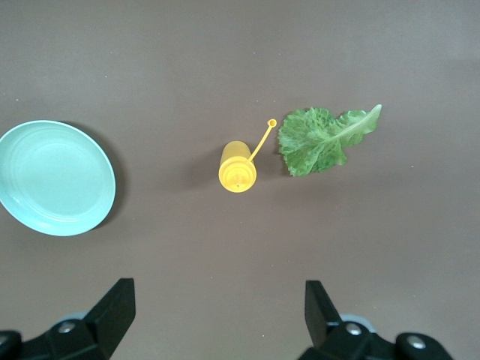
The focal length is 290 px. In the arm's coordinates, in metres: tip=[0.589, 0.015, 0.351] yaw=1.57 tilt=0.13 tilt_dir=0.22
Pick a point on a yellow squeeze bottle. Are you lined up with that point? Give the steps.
Yellow squeeze bottle: at (237, 172)
Where the gripper would land: (226, 189)
Gap right in the picture ≈ 0.014 m
Gap up in the picture ≈ 0.022 m
Picture right, in the arm's axes = (cos(yaw), sin(yaw)) = (cos(1.57), sin(1.57)) = (0.001, 1.000)
Picture up, in the arm's axes = (-sin(yaw), cos(yaw)) = (-1.000, 0.001)
Move = gap right × picture right + gap up × picture up = 0.014 × (0.001, 1.000) + 0.022 × (-1.000, 0.001) = (-0.022, 0.014) m
New position = tip + move = (0.589, 0.015) + (-0.022, 0.014) = (0.567, 0.029) m
Length of the move = √((-0.022)² + 0.014²) = 0.026 m
Lined up (within 0.02 m)? 0.026 ≥ 0.02, so no
